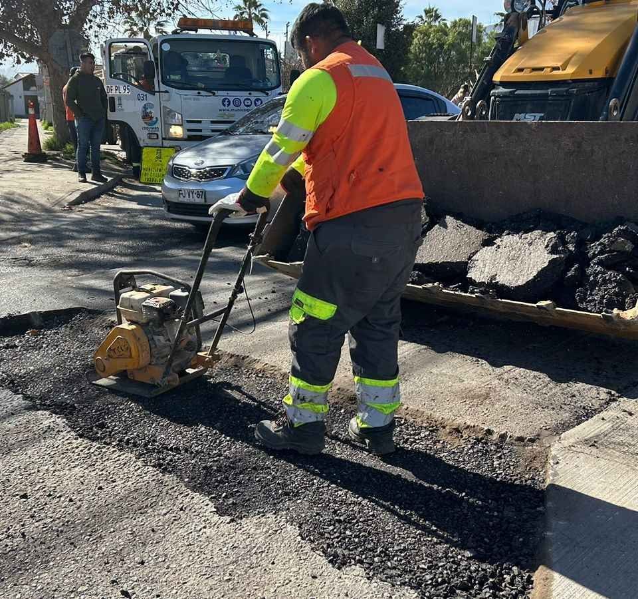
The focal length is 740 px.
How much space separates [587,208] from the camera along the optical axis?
193 inches

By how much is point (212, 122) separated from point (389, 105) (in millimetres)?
9266

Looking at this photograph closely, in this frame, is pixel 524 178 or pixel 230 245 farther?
pixel 230 245

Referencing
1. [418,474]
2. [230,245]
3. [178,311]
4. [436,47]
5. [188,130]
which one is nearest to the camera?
[418,474]

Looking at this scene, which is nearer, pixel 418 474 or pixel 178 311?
pixel 418 474

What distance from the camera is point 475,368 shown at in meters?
4.57

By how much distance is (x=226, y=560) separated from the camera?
2.75m

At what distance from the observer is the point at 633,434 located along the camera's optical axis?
3.61 m

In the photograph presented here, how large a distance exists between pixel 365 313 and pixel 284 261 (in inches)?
93.0

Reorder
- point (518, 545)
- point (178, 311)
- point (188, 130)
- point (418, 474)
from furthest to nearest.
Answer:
point (188, 130) → point (178, 311) → point (418, 474) → point (518, 545)

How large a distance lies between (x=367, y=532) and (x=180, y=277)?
4351 millimetres

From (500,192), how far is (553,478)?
2603 millimetres

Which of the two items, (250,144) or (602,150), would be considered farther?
(250,144)

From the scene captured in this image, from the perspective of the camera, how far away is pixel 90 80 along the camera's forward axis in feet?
41.0

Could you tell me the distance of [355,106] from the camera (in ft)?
10.5

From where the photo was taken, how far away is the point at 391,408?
354 cm

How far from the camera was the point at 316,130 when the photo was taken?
10.6ft

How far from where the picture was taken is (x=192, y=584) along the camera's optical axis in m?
2.61

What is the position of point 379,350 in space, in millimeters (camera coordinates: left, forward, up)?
(-284, 3508, -240)

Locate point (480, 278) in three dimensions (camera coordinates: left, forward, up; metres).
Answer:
(-1.03, 4.76, 0.13)

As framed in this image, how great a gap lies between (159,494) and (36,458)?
2.43 feet

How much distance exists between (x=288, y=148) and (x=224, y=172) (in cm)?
547

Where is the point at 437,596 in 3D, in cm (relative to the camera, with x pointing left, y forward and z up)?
(-41, 255, -102)
